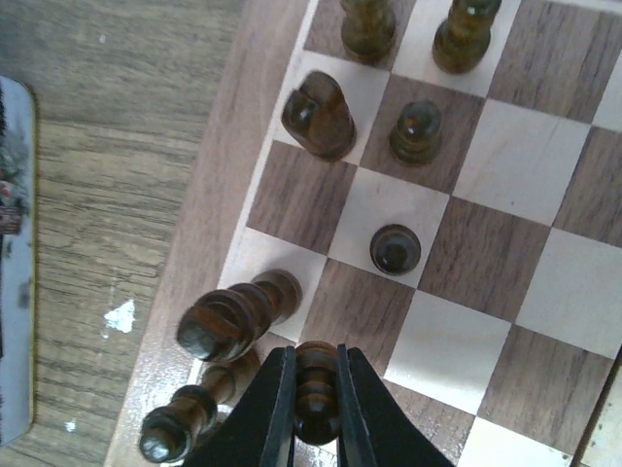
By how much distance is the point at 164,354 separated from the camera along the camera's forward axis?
5.39 inches

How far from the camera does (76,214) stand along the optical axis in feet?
0.564

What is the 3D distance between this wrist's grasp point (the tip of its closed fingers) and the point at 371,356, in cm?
3.3

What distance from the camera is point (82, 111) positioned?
0.170 meters

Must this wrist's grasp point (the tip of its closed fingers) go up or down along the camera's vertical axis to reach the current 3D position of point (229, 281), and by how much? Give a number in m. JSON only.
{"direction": "up", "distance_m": 0.018}

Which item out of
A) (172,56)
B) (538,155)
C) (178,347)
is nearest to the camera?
(538,155)

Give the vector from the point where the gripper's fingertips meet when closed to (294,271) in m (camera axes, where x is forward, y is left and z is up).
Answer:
(0.031, 0.006, 0.022)

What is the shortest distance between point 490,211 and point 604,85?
4.7 centimetres

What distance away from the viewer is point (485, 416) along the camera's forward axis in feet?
0.376

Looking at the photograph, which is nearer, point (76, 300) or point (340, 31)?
point (340, 31)

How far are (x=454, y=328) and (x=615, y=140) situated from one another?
70 mm

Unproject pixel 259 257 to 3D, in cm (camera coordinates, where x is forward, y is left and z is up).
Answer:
(12.9, 1.7, -0.8)

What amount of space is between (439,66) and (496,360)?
0.298 ft

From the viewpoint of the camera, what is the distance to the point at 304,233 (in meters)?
0.125

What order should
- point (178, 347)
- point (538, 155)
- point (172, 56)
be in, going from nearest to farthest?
point (538, 155)
point (178, 347)
point (172, 56)

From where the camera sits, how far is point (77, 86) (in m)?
0.170

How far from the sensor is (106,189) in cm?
16.8

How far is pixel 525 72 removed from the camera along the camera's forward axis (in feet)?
0.362

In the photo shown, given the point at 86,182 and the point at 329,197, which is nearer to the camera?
the point at 329,197

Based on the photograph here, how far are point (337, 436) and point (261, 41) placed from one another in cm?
12.0

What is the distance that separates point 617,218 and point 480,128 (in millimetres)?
46

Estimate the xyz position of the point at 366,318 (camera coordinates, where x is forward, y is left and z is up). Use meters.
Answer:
(0.122, -0.018, -0.027)

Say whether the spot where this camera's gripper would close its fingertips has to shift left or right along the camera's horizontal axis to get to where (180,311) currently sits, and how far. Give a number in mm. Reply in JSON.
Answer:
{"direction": "left", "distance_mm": 48}

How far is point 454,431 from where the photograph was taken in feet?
0.383

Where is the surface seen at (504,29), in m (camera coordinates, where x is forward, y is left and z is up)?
(0.111, -0.058, 0.060)

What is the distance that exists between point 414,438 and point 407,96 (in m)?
0.097

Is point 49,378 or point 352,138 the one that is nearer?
point 352,138
